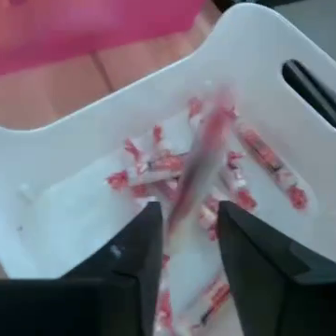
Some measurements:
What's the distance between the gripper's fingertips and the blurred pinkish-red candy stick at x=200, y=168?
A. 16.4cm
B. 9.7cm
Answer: B. 9.7cm
